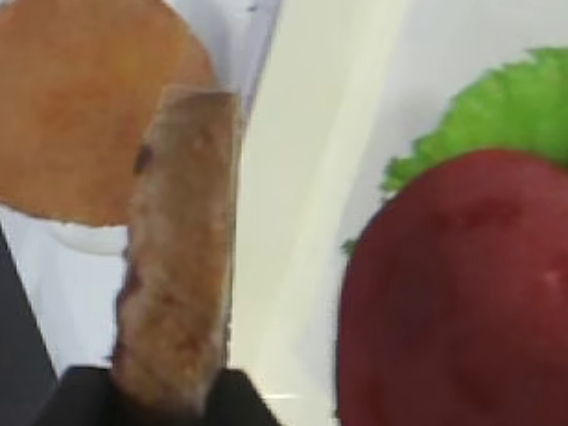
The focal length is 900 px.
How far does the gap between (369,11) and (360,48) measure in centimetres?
1.1

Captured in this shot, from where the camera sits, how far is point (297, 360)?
28.8 cm

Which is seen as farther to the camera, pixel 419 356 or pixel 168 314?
pixel 419 356

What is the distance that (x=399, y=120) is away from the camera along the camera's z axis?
24.8 cm

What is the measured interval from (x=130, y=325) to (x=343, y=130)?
17.2 centimetres

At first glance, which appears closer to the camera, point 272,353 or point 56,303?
point 272,353

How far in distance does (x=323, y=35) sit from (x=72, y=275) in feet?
0.96

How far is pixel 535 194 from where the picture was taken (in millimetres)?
168

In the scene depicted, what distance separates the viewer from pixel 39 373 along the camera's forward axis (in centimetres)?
59.7

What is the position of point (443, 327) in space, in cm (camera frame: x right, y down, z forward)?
(3.1, 2.3, 18.5)

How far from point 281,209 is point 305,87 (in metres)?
0.04

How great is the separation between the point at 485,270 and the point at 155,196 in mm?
85

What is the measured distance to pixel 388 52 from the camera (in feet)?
0.84

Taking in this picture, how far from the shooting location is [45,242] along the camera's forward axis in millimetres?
574

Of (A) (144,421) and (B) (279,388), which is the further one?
(B) (279,388)

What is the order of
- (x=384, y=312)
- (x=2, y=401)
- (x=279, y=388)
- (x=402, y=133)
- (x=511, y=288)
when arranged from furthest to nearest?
(x=2, y=401) → (x=279, y=388) → (x=402, y=133) → (x=384, y=312) → (x=511, y=288)

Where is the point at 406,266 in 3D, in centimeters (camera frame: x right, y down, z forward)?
(2.6, 1.1, 19.5)

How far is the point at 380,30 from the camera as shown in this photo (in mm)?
258

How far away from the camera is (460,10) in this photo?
23.0 cm

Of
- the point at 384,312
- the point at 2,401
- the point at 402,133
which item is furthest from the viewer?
the point at 2,401

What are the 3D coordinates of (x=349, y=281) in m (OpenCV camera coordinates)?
(0.015, 0.016, 0.210)

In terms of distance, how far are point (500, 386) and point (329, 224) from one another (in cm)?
11.1

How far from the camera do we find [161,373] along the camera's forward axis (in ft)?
0.35
